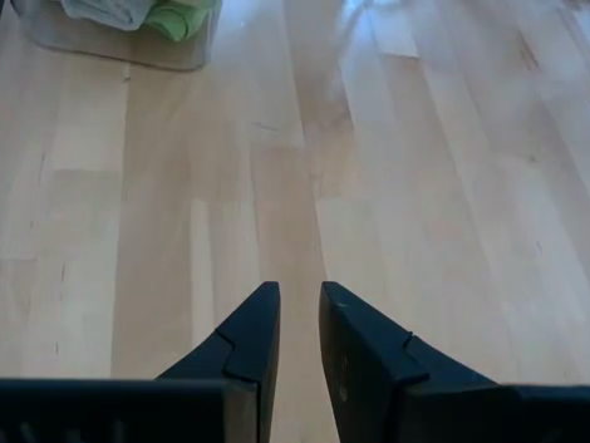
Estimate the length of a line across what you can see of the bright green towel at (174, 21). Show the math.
Actual size: about 4.7 cm
Edge pixels: (144, 21), (203, 21)
Size in the image = 203 - 144 = 59 px
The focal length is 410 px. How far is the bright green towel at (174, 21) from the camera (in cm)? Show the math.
Depth = focal length * actual size / size in the image = 410 * 4.7 / 59 = 32.7 cm
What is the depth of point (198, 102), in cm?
32.7
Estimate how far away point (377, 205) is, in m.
0.324
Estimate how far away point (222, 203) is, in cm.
29.3
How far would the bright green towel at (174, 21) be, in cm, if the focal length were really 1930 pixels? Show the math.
Depth = focal length * actual size / size in the image = 1930 * 4.7 / 59 = 153.7 cm
